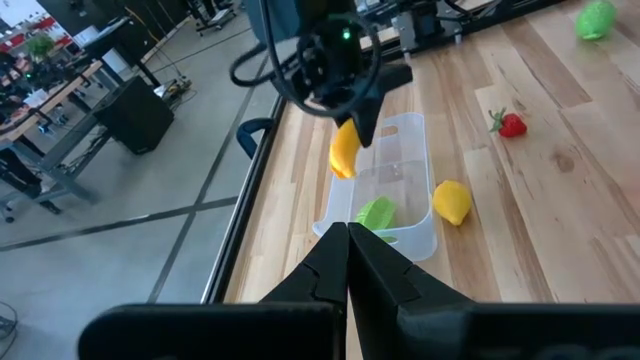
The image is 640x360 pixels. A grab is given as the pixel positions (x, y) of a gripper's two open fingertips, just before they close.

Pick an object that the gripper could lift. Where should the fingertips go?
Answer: [[495, 143], [523, 115]]

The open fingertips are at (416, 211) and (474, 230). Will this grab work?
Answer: No

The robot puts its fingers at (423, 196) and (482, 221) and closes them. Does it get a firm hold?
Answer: Yes

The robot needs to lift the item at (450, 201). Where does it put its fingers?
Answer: [[425, 211], [479, 200]]

